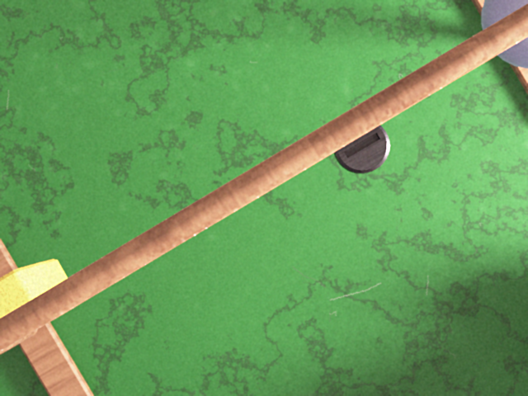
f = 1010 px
- How far away does the bolt at (x=365, y=152) sit from the point where this was shot?
- About 0.551 m
- How far into the scene is pixel (x=521, y=98), counting from the camera?
- About 0.851 m
- For pixel (x=11, y=274) and pixel (x=28, y=307), how much farther from the camera is the first?
- About 0.091 m
